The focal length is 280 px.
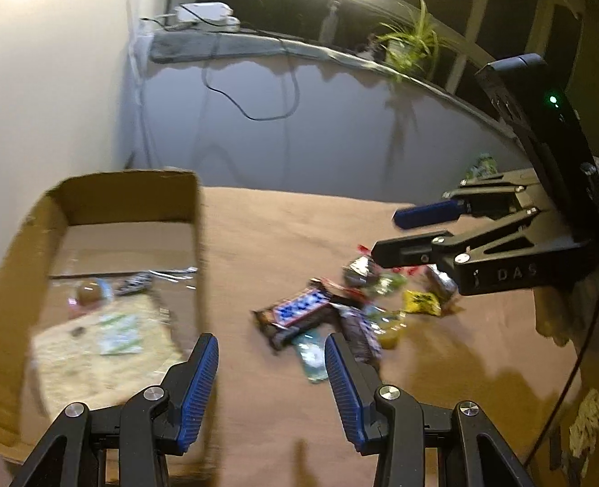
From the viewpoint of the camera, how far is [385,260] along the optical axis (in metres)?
0.175

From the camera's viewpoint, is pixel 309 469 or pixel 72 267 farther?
pixel 72 267

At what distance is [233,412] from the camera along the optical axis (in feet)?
0.533

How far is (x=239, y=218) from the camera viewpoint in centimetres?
31.3

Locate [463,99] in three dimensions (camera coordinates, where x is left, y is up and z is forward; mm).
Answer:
(-1151, 1011, 1499)

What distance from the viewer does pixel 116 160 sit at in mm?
503

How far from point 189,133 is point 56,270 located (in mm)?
564

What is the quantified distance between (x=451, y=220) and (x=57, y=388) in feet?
0.941

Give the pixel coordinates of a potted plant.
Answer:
(407, 44)

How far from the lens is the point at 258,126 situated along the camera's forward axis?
690mm

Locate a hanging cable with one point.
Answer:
(244, 113)

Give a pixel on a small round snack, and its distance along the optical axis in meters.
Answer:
(89, 293), 0.179 meters

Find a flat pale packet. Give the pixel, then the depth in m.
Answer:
[104,342], 0.137 m

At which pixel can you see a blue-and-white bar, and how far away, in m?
[299, 309], 0.223 m

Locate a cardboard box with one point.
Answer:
(132, 180)

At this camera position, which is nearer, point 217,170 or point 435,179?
point 217,170

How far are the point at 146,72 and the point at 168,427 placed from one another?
719 mm

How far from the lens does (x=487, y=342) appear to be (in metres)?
0.269

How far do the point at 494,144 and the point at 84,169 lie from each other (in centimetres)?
128.0

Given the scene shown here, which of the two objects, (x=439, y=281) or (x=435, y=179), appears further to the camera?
(x=435, y=179)

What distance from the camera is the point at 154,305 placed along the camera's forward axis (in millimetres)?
171

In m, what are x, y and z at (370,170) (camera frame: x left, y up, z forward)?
(-0.233, 0.239, 0.866)

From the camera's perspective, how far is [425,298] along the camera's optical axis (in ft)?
0.942
